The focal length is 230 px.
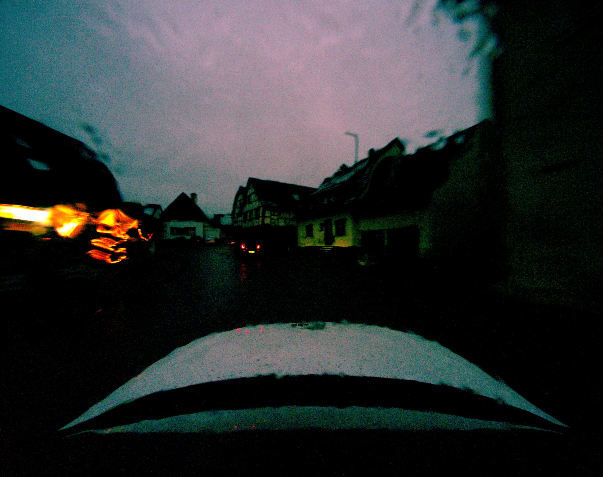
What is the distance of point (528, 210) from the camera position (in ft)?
12.4

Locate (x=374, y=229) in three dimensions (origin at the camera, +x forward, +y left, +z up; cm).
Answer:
(1507, -462, 50)

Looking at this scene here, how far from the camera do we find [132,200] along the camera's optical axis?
1464 centimetres

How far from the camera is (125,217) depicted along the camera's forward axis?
13.2m

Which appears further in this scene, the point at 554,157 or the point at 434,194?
the point at 434,194

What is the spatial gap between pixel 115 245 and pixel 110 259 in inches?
28.4

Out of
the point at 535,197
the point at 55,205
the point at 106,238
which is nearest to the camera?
the point at 535,197

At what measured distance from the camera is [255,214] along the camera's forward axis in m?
27.7

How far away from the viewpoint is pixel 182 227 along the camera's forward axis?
42.6 meters

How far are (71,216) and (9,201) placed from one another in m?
6.11

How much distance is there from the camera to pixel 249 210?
29.4 meters

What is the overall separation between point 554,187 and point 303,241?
22.1 m

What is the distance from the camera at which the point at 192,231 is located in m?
43.2

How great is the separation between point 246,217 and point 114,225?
1836cm

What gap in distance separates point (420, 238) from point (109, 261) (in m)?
15.0

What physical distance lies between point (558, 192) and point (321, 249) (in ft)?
56.2

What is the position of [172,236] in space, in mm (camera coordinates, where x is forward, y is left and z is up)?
(42183, 24810, 143)

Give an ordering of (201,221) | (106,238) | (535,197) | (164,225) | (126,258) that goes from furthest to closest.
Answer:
(201,221)
(164,225)
(106,238)
(126,258)
(535,197)

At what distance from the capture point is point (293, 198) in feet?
96.4

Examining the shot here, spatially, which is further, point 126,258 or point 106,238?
point 106,238

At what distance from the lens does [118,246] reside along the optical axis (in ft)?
35.0

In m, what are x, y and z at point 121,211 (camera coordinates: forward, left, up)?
(13.17, 10.75, 1.48)

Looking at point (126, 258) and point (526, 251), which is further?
point (126, 258)
